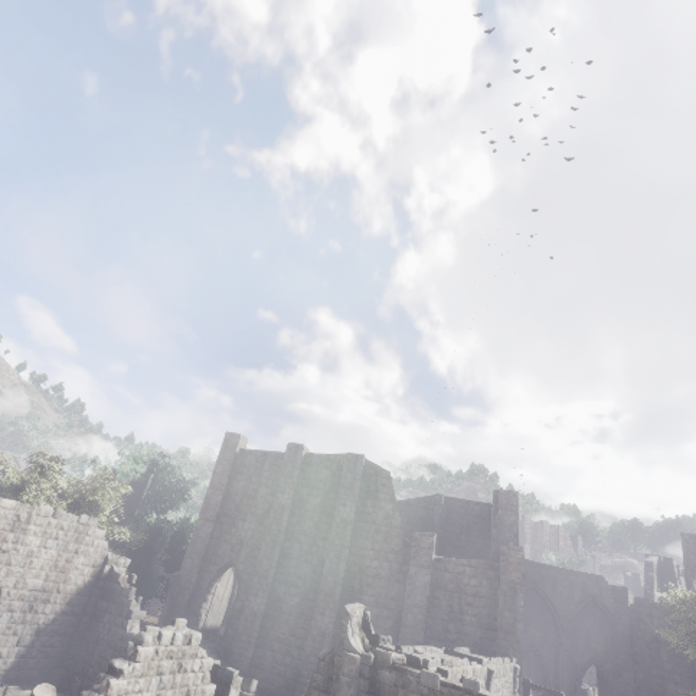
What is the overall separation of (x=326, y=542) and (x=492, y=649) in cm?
1065

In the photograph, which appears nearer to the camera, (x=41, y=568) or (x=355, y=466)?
(x=41, y=568)

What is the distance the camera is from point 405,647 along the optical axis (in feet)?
59.6

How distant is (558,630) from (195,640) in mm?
26921

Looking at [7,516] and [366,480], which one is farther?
[366,480]

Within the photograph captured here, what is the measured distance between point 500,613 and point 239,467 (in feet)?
60.8

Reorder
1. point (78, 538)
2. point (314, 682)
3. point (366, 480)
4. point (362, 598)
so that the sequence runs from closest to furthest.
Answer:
point (314, 682) < point (78, 538) < point (362, 598) < point (366, 480)

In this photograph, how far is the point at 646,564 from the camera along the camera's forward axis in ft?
128

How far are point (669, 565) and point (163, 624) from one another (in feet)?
132

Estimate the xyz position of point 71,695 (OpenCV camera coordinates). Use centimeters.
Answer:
(-1154, 1460, 2039)

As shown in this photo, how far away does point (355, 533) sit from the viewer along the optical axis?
2915 centimetres

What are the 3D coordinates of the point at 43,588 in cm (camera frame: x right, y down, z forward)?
(-1375, 1098, 2189)

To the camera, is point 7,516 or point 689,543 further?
point 689,543

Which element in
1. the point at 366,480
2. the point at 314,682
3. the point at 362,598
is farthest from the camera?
the point at 366,480

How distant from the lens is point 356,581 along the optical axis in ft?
91.5

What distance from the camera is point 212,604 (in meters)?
29.6

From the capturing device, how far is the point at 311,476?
1240 inches

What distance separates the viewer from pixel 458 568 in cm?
2694

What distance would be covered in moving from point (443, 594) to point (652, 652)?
636 inches

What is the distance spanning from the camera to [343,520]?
29.3 meters

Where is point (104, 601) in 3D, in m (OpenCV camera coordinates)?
(-11.77, 12.38, 23.35)

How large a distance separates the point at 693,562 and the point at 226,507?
3137 centimetres

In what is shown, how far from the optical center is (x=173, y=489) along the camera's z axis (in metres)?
40.4
